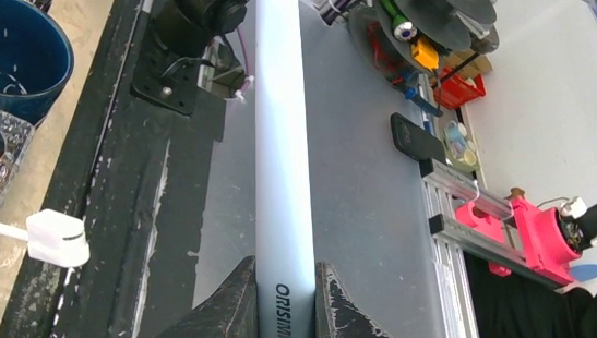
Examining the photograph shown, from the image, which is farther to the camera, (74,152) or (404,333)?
(404,333)

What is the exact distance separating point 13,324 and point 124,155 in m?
0.180

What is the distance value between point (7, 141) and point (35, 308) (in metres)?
0.139

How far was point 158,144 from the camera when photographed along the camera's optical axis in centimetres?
49.4

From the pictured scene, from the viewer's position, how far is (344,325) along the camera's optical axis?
0.089m

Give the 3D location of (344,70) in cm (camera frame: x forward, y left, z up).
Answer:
(80.5, -7.8, 16.7)

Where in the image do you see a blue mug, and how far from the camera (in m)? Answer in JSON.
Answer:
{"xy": [4, 47], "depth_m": 0.366}

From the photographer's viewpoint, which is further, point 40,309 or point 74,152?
point 74,152

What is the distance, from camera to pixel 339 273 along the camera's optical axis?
1.884 ft

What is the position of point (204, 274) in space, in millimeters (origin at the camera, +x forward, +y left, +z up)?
(454, 90, -102)

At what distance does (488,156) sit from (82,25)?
2.761 meters

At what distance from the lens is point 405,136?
80.1 cm

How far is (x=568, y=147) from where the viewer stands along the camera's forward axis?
8.316 feet

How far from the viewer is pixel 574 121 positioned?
8.397ft

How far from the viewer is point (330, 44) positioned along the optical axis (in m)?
0.815

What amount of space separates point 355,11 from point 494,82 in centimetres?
245.3

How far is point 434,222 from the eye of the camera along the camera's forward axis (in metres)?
0.754

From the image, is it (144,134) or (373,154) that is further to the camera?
(373,154)
